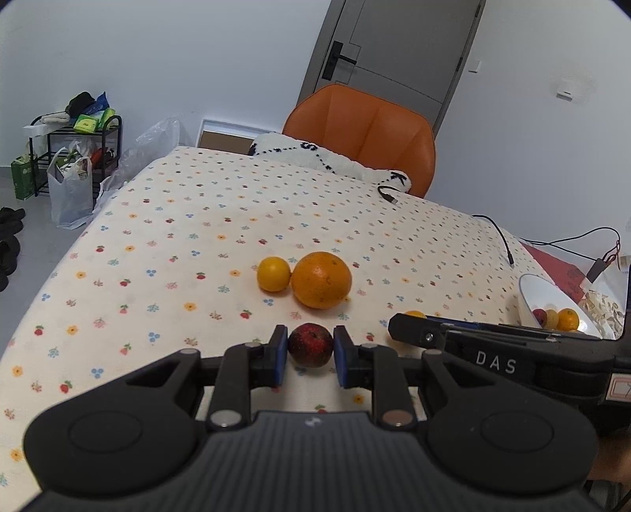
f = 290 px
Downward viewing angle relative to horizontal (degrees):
33
